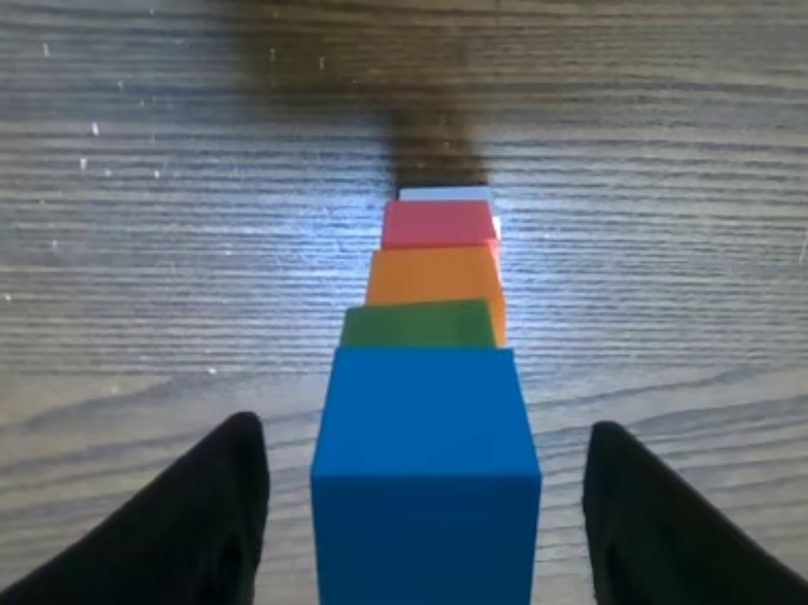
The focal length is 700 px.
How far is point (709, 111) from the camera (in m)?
0.192
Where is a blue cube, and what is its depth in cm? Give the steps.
Pixel: (423, 461)
Opposite edges: (312, 482), (539, 482)
Size in the image = 539 - 312 = 227 px
Real size ≈ 2.5 cm
Distance from the camera = focal length * real size / size in the image = 700 * 2.5 / 227 = 7.7 cm
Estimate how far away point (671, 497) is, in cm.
7.3
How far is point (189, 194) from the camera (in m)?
0.199
